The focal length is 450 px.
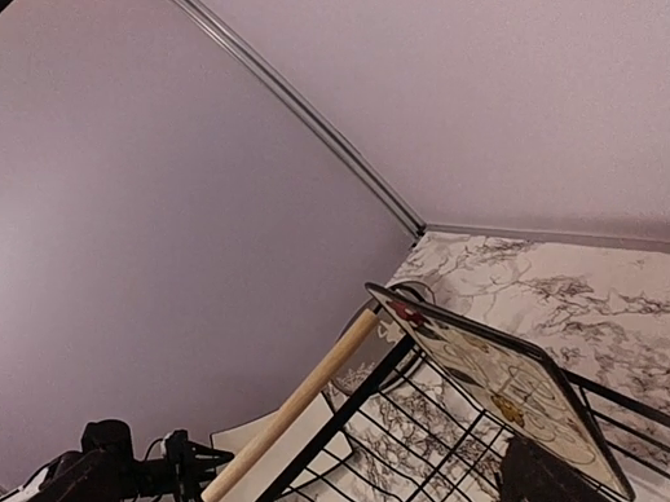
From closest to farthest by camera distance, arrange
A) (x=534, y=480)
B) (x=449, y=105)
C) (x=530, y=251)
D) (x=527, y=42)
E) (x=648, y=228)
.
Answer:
1. (x=534, y=480)
2. (x=527, y=42)
3. (x=648, y=228)
4. (x=449, y=105)
5. (x=530, y=251)

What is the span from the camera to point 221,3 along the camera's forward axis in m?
0.697

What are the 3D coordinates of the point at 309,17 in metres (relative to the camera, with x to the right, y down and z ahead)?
(-0.032, -0.336, 0.582)

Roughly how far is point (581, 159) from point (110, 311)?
78.4 cm

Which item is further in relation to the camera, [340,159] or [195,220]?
[340,159]

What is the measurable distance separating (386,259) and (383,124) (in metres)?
0.324

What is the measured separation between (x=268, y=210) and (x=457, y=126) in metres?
0.407

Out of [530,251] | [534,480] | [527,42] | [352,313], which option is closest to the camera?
[534,480]

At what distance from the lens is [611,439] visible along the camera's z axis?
0.331 m

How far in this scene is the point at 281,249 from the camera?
2.824 ft

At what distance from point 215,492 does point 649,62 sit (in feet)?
1.803

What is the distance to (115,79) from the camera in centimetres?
71.6

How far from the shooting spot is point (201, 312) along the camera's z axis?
810 millimetres

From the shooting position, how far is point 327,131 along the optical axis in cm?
86.0

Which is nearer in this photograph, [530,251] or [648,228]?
[648,228]

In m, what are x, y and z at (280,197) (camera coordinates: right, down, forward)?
(-0.106, -0.104, 0.852)

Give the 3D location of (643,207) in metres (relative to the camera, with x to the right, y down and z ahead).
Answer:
(0.353, -0.049, 0.426)

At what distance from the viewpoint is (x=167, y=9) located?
0.738m

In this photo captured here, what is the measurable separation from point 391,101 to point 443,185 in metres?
0.183

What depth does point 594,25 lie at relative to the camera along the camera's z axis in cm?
30.3

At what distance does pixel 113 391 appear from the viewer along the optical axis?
753 millimetres

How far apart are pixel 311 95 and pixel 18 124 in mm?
559
